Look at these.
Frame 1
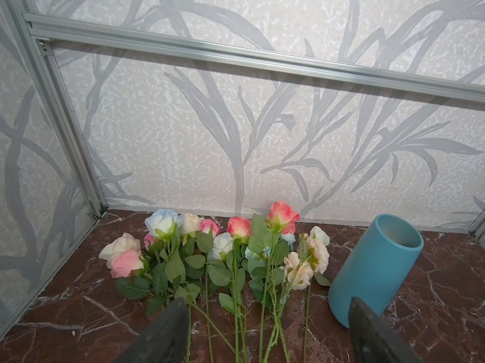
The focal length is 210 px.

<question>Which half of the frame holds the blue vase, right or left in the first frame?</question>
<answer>Right</answer>
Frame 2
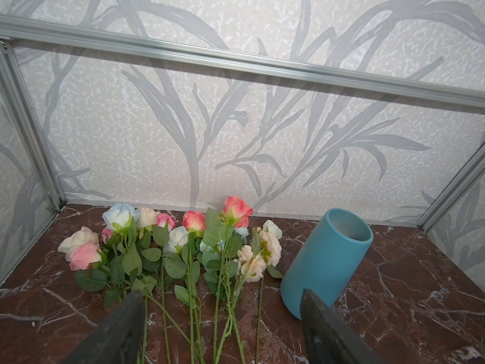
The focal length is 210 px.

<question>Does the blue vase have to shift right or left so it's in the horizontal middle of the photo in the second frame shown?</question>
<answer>Left</answer>
